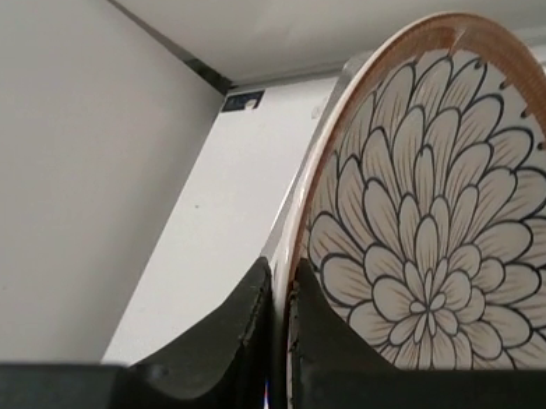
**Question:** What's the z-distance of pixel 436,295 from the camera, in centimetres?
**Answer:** I'd estimate 22.1 cm.

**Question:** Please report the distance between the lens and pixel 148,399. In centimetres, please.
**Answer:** Looks like 4.3 cm.

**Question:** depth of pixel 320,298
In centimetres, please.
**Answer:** Somewhere near 11.4 cm.

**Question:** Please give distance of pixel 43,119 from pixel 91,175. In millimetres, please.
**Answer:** Just about 110 mm.

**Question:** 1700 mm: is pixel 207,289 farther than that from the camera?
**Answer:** No

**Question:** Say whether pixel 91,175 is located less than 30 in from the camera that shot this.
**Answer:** No

